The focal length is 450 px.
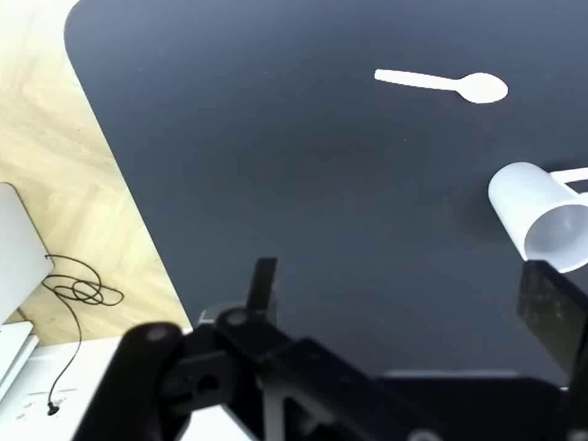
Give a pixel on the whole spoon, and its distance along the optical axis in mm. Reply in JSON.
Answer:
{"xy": [481, 87], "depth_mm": 494}

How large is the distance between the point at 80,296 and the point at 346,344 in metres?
1.368

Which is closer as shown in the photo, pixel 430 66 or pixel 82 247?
pixel 430 66

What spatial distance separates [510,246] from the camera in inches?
23.42

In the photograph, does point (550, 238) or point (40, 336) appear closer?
point (550, 238)

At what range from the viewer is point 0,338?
1770 mm

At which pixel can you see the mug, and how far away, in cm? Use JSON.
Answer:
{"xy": [526, 193], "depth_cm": 46.9}

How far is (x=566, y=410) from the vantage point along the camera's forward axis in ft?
0.243

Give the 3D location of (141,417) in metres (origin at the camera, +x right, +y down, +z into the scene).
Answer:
(-0.028, 0.036, 0.083)

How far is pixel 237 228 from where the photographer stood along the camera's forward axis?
612 millimetres

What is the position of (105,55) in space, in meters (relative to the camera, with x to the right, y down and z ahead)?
(-0.210, -0.185, 0.516)

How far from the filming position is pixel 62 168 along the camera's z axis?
149.7cm

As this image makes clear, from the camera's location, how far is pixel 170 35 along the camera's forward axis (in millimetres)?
500

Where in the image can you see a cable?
(82, 287)

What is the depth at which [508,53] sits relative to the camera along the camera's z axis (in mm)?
478

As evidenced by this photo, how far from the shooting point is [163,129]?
552 millimetres

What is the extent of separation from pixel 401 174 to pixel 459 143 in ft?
0.256

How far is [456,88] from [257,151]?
0.795 feet

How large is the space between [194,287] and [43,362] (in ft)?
4.677

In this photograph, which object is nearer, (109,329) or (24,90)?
(24,90)
